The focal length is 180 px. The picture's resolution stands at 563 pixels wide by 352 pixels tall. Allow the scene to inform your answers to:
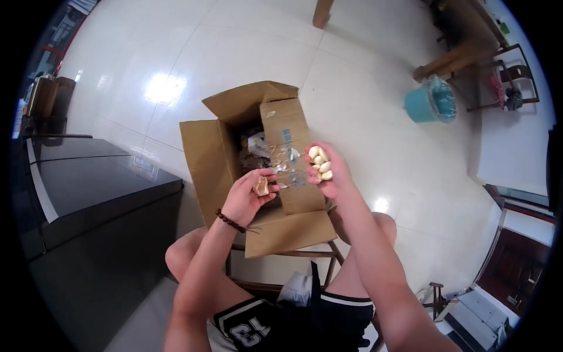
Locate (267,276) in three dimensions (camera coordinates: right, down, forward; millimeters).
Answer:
(-109, 612, 927)

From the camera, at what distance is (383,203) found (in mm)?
944

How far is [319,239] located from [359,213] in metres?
0.178

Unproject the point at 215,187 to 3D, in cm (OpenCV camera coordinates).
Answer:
(-20.9, 4.7, 51.0)

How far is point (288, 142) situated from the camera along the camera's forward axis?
543mm

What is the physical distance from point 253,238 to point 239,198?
0.704 ft

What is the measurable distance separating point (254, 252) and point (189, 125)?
0.408 meters

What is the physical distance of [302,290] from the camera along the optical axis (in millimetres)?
455

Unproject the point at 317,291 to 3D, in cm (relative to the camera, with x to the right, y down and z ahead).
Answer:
(9.5, 36.2, 45.1)

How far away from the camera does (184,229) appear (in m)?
0.910

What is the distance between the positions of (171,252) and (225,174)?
11.58 inches

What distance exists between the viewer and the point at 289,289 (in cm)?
45.9

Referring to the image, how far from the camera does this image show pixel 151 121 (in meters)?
0.833

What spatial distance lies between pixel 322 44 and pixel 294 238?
3.159ft

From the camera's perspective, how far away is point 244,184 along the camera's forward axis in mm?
356

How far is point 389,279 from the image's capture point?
0.825 feet

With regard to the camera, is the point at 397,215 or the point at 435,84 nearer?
the point at 435,84

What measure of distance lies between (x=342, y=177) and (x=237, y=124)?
16.87 inches

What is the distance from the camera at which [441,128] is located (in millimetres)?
685
